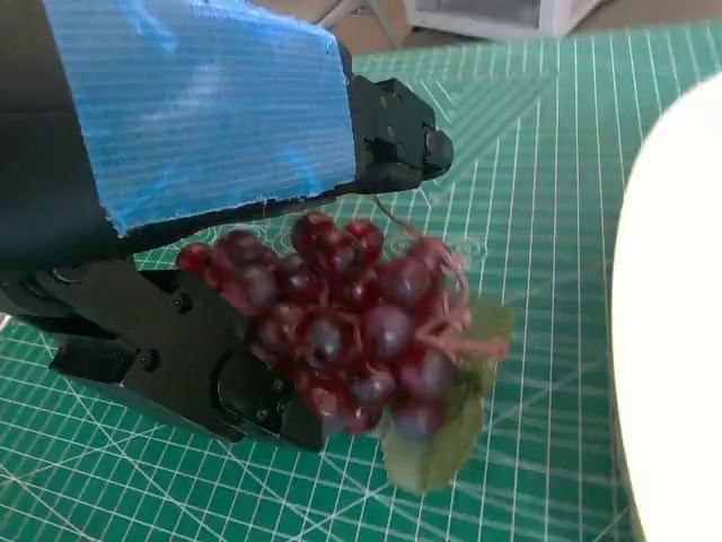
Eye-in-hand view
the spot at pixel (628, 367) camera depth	10.2 centimeters
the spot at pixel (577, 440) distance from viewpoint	14.7 centimeters
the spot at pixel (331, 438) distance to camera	16.7 centimeters
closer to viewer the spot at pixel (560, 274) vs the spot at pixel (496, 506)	The spot at pixel (496, 506)
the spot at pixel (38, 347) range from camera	22.9 centimeters
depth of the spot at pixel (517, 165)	23.5 centimeters
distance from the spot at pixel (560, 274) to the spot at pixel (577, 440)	7.0 centimeters
